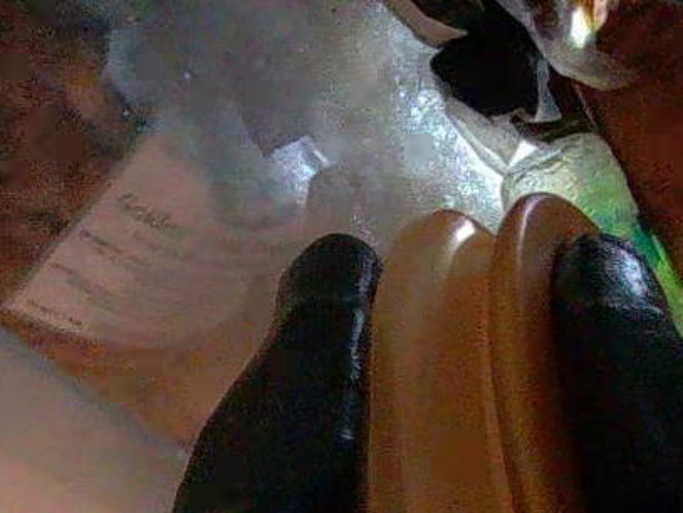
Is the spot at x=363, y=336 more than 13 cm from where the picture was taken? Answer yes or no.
No.
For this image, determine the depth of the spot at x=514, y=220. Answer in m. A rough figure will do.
The camera is 0.09 m from the spot at x=514, y=220.
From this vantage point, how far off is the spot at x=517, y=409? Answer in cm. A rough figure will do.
Somewhere near 7 cm.
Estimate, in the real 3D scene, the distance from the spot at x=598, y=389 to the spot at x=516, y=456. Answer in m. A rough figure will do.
Around 0.01 m, point to point.
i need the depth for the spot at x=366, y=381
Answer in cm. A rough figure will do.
About 7 cm from the camera.
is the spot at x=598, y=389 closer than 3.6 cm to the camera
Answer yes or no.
No.
